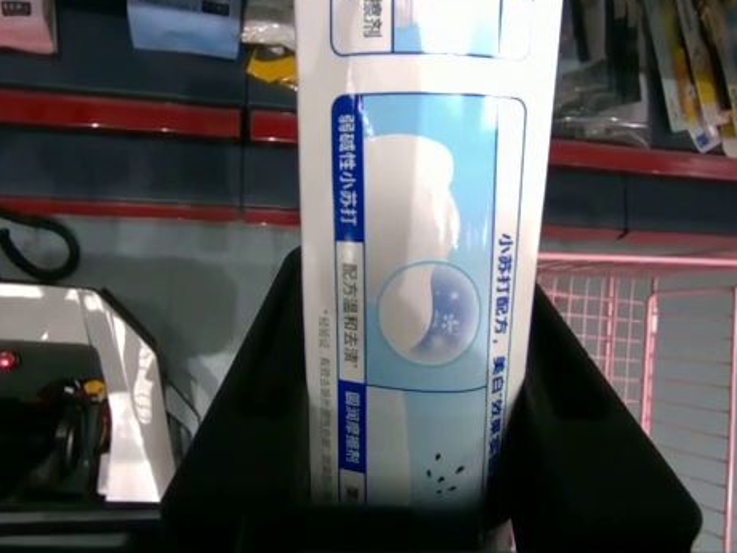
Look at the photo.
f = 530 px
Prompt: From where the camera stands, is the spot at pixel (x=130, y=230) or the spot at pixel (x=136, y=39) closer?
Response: The spot at pixel (x=136, y=39) is in front.

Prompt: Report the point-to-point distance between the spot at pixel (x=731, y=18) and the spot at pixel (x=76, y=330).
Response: Around 1093 millimetres, point to point.

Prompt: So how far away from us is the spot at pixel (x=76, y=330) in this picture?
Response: I'd say 824 millimetres.

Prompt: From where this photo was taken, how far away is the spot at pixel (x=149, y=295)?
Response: About 1079 millimetres.

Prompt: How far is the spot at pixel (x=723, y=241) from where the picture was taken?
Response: That's 1308 millimetres.

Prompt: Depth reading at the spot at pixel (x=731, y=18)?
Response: I'd estimate 776 millimetres.

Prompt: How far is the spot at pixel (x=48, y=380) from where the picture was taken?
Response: 817 millimetres, roughly.

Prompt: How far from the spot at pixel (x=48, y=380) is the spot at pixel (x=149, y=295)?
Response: Best guess: 295 millimetres.

